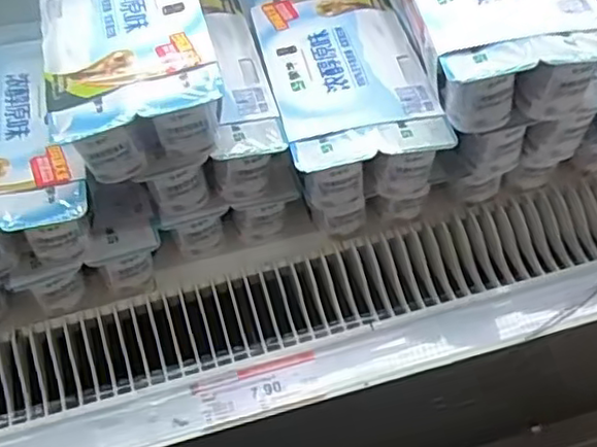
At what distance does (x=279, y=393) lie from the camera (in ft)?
1.787

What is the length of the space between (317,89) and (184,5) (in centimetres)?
12.6

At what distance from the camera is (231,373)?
0.555 metres

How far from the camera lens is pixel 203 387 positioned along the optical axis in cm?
54.7

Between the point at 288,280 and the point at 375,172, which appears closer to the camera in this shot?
the point at 375,172

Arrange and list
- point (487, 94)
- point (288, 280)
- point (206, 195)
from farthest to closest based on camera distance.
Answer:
point (288, 280), point (206, 195), point (487, 94)

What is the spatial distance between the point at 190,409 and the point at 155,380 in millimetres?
42

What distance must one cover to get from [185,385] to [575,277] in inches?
13.67

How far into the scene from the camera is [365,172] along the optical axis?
0.532 m

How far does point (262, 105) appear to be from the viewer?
0.550 metres

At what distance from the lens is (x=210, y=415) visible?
0.532 meters

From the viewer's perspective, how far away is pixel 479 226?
2.083 feet

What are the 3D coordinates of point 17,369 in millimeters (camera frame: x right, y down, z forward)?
(-231, 120, 548)

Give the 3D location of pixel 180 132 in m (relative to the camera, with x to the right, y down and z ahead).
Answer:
(-0.085, -0.066, 0.488)

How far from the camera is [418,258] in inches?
24.42

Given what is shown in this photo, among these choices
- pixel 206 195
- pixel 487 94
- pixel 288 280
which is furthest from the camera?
pixel 288 280

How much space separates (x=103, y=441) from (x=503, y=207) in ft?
1.319

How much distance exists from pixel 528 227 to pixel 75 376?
422 mm

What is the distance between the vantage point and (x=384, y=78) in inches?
22.46

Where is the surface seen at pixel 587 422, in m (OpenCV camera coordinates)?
(0.317, 0.220, 0.778)

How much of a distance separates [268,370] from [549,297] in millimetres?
247

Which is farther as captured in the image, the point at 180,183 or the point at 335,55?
the point at 335,55

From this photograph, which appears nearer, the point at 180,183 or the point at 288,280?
the point at 180,183
